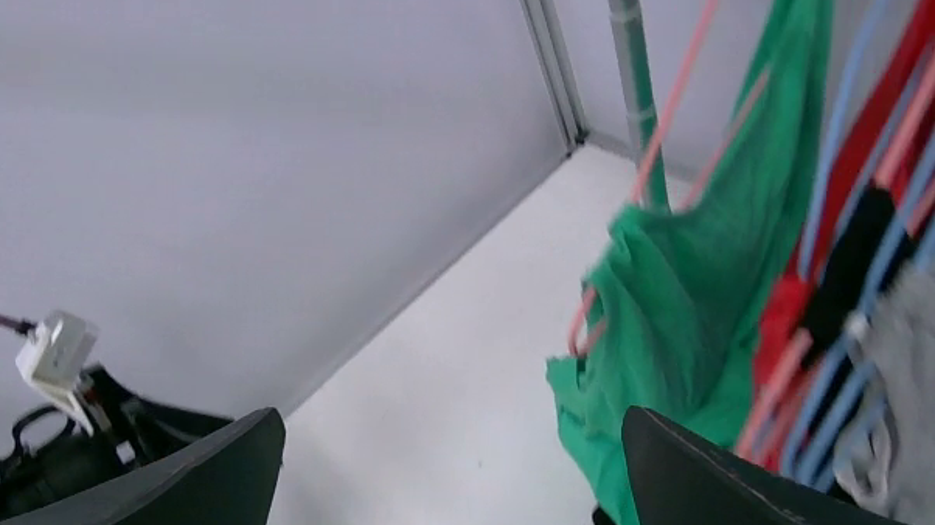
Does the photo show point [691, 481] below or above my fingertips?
below

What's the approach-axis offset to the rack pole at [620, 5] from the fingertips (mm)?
368 mm

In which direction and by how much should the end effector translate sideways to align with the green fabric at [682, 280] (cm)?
right: 14.8 cm

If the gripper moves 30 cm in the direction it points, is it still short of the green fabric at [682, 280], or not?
no

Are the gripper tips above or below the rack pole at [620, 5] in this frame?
below

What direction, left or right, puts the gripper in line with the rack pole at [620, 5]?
right

